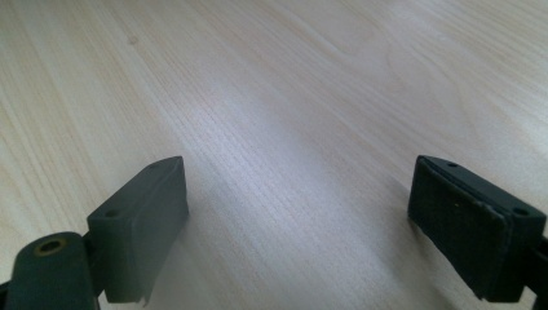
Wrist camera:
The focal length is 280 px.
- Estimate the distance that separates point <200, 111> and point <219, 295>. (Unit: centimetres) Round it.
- Around 7 centimeters
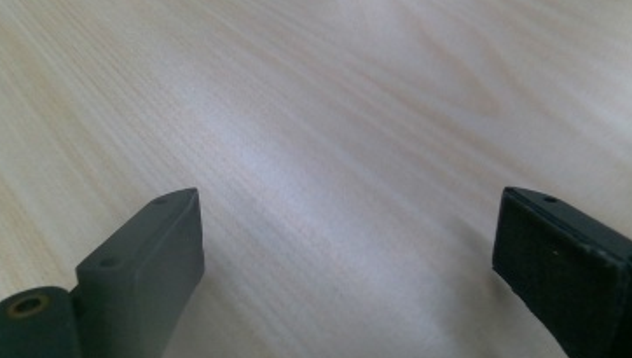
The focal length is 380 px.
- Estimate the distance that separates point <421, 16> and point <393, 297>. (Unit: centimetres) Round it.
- Around 11 centimeters
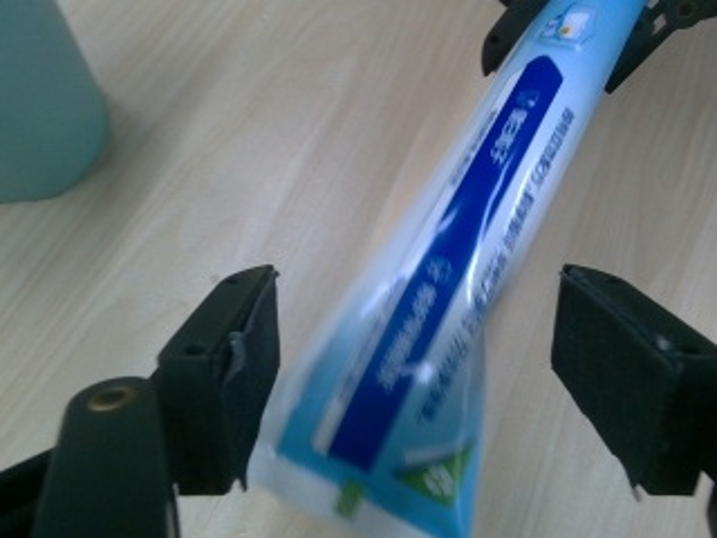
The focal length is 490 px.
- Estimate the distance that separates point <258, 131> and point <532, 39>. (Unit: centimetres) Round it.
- Around 12 centimeters
